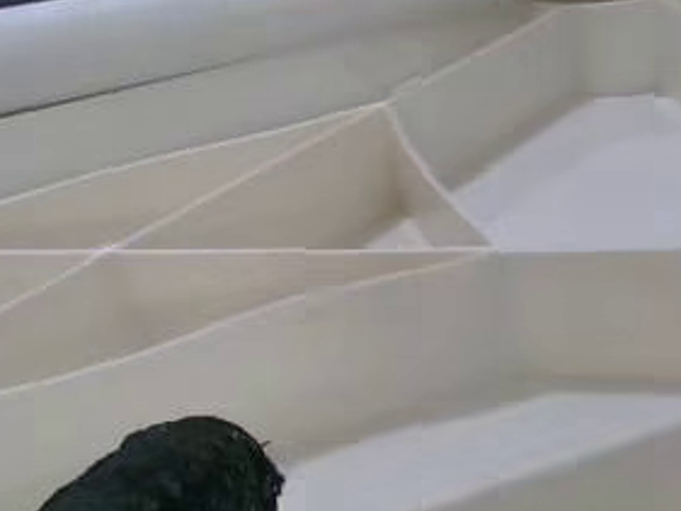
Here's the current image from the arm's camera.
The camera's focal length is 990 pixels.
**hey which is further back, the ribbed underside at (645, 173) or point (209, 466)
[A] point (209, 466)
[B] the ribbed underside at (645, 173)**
B

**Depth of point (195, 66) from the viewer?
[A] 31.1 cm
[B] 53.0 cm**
A

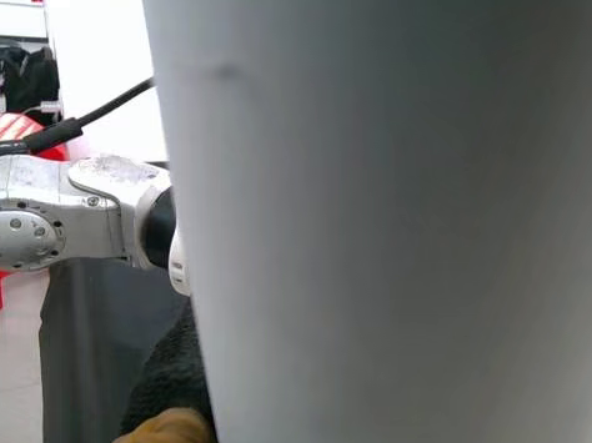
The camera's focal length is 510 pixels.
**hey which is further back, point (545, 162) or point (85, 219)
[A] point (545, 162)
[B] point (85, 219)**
B

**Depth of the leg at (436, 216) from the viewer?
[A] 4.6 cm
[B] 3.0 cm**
A

